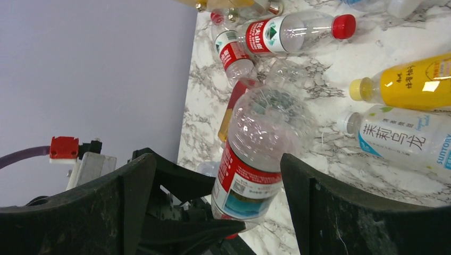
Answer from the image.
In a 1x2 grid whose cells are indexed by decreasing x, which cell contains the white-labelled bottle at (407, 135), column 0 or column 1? Column 0
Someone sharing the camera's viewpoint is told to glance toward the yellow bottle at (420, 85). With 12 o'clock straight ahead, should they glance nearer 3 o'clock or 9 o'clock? 3 o'clock
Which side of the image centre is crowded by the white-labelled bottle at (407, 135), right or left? Right
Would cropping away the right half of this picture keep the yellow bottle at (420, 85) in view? No
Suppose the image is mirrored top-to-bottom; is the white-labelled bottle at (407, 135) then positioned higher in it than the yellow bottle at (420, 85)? Yes
